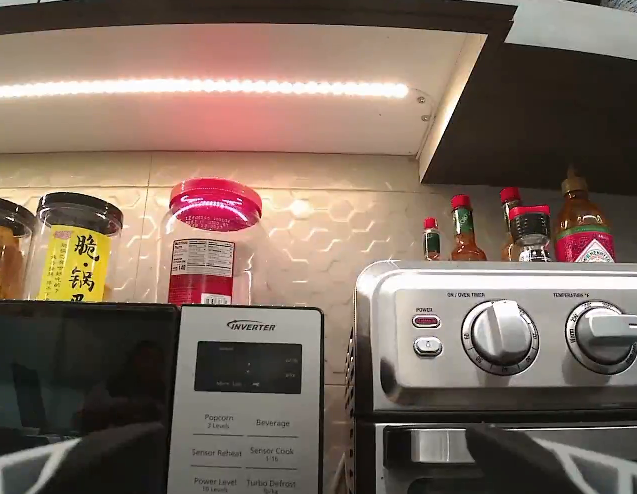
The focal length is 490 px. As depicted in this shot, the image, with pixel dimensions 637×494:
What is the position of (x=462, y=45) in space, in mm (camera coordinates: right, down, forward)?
(154, -217, 526)

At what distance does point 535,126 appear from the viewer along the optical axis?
0.621 meters

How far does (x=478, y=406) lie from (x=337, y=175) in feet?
1.748

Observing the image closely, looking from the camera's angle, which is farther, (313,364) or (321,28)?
(321,28)

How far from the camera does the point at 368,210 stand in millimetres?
756

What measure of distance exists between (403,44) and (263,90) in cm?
19.5

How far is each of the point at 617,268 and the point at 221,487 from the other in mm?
305

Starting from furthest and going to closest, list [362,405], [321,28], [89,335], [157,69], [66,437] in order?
[157,69] → [321,28] → [362,405] → [89,335] → [66,437]

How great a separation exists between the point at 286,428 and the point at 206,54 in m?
0.445

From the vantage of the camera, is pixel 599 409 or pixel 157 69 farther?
pixel 157 69

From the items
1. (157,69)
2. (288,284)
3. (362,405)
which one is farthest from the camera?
(288,284)

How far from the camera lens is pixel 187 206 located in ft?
2.017

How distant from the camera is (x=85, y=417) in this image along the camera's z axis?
0.863ft

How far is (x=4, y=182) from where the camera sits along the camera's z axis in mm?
765

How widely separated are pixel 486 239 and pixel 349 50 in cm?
33.3

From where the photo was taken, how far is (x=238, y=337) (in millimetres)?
284

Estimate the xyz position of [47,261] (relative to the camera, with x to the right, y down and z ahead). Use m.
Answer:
(-0.286, 0.011, 0.495)

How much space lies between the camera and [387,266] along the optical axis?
34.1 centimetres

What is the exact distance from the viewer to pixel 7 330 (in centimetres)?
28.0

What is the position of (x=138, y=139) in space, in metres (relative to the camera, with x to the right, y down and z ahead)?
(-0.277, -0.169, 0.752)

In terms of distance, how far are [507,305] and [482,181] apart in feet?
1.609

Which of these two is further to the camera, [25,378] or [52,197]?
[52,197]

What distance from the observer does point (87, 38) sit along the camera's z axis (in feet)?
1.685
